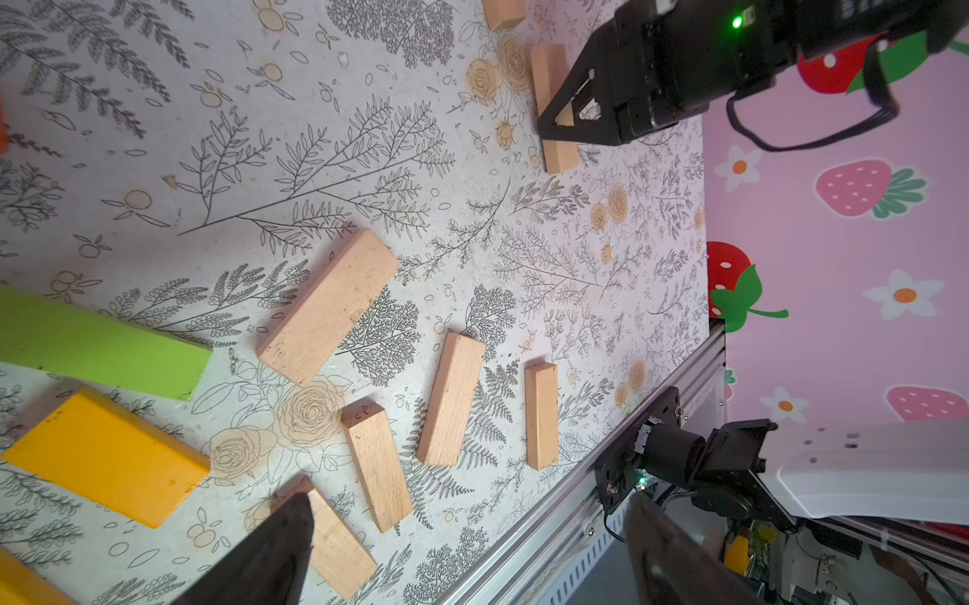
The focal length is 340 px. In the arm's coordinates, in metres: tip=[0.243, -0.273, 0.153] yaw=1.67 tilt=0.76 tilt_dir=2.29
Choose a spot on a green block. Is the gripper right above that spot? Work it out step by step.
Green block: pixel (143, 356)
Going straight down, the gripper lands at: (331, 391)
Offset right in the image ≈ -0.081 m
Offset up in the image ≈ 0.031 m
Image right, in the arm's axes = (cos(yaw), sin(yaw)) = (cos(1.67), sin(1.67)) = (-0.099, 0.995)
Image up, in the arm's axes = (-sin(yaw), cos(yaw)) = (-0.995, -0.099)
Move = offset right * image right + offset up * image up = -0.081 * (-0.099, 0.995) + 0.031 * (-0.995, -0.099) = (-0.023, -0.084) m
Target = tip + move = (0.243, -0.273) + (-0.023, -0.084) = (0.220, -0.357) m
Length of the move = sqrt((-0.023)^2 + (-0.084)^2) = 0.087 m
Lined up (within 0.02 m)? 0.087 >= 0.02, so no
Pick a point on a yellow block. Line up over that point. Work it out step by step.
Yellow block: pixel (96, 450)
Going straight down, the gripper lands at: (331, 391)
Offset right in the image ≈ -0.097 m
Offset up in the image ≈ -0.003 m
Image right, in the arm's axes = (cos(yaw), sin(yaw)) = (cos(1.67), sin(1.67)) = (-0.099, 0.995)
Image up, in the arm's axes = (-sin(yaw), cos(yaw)) = (-0.995, -0.099)
Move = offset right * image right + offset up * image up = -0.097 * (-0.099, 0.995) + (-0.003) * (-0.995, -0.099) = (0.013, -0.096) m
Target = tip + move = (0.243, -0.273) + (0.013, -0.096) = (0.256, -0.369) m
Length of the move = sqrt(0.013^2 + (-0.096)^2) = 0.097 m
Lined up before the move (within 0.02 m)? 0.097 >= 0.02, so no
